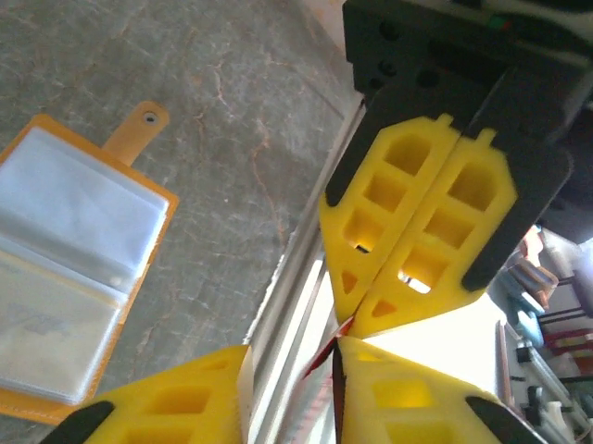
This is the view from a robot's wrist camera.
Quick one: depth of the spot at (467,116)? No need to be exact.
9 centimeters or so.

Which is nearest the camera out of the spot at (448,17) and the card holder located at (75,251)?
The spot at (448,17) is in front.

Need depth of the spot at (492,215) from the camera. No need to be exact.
The camera is 9 centimeters from the spot at (492,215).

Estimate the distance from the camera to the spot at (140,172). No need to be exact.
About 27 centimeters from the camera.

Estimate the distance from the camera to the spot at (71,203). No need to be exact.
22 centimeters, roughly.

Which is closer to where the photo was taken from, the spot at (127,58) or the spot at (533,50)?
Going with the spot at (533,50).

